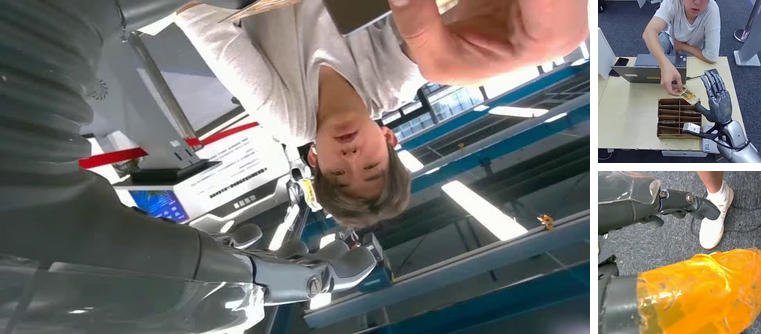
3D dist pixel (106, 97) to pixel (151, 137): 0.8 feet
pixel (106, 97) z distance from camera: 4.3 feet
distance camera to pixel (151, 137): 4.5 feet
